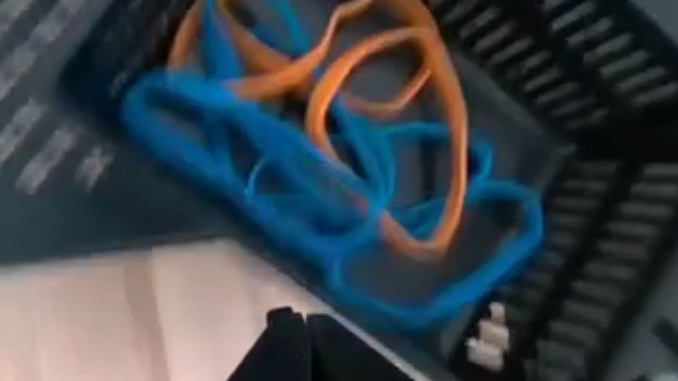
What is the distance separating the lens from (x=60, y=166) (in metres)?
0.17

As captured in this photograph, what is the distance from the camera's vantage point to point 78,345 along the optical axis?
0.28m

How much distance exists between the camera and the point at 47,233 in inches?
6.51

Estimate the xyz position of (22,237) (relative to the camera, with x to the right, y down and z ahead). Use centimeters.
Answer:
(-8.8, 1.3, 16.3)

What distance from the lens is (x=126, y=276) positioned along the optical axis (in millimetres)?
296

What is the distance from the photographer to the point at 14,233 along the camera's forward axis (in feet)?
0.53

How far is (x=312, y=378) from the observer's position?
0.08 m

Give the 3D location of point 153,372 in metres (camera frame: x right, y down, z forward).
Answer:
(-0.093, 0.091, 0.296)

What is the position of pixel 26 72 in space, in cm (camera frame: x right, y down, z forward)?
(-8.9, -3.4, 16.9)

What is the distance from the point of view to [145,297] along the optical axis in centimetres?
29.9

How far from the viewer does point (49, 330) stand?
0.28m

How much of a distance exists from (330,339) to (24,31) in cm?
13.6

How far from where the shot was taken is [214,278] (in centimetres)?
31.3

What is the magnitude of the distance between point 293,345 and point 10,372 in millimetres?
244
